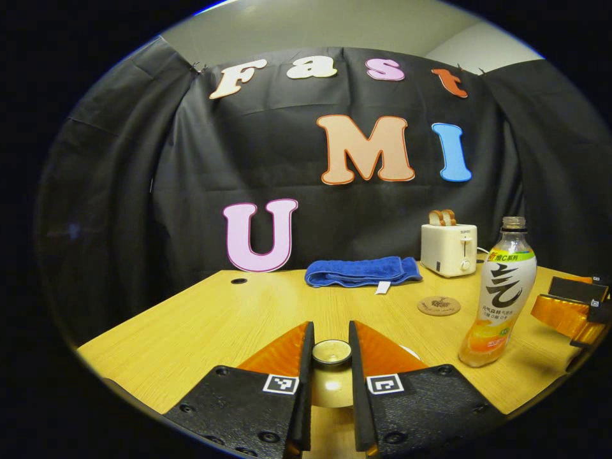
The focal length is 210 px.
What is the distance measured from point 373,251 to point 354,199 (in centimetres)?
24.6

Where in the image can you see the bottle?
(502, 293)

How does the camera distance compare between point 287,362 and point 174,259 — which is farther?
point 174,259

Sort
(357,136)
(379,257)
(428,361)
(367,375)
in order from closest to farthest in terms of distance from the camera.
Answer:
(367,375), (428,361), (357,136), (379,257)

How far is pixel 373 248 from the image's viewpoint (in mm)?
769

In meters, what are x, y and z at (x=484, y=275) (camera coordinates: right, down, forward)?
(0.161, 0.048, 0.129)

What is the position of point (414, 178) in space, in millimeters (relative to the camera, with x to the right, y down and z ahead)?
(430, -238, 719)

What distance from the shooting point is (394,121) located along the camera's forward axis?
2.251 feet

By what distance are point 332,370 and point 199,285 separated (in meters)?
0.60

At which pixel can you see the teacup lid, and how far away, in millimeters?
[331,352], 104 millimeters

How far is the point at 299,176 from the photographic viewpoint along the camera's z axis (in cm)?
77.7

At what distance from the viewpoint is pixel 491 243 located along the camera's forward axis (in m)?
0.69

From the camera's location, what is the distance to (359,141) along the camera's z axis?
0.70 m

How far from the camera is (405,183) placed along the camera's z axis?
0.72 metres

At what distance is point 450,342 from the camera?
201 millimetres

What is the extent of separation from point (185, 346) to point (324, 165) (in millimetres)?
755

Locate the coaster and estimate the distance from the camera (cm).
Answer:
[438, 306], 32.3 cm

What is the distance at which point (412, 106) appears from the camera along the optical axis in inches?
26.71

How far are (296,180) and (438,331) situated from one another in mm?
723

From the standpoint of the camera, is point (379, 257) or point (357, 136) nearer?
point (357, 136)
